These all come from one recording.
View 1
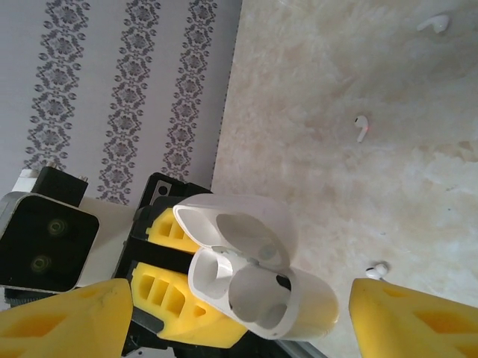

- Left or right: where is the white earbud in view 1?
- Right.
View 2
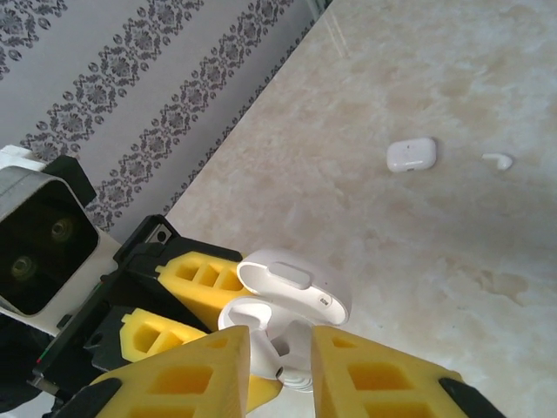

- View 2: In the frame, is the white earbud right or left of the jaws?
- Right.
